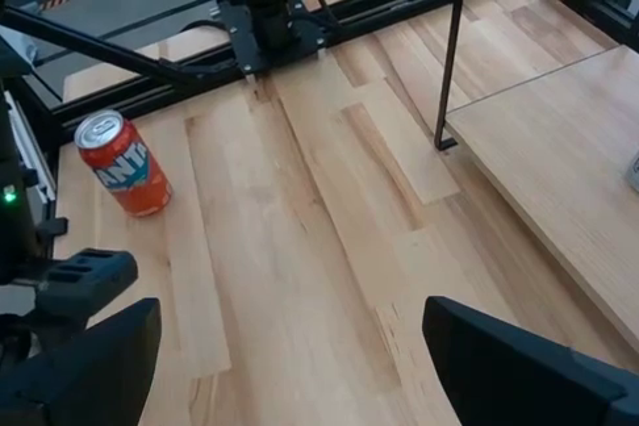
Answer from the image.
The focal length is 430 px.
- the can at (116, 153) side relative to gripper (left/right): left
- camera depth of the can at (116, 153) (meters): 0.437
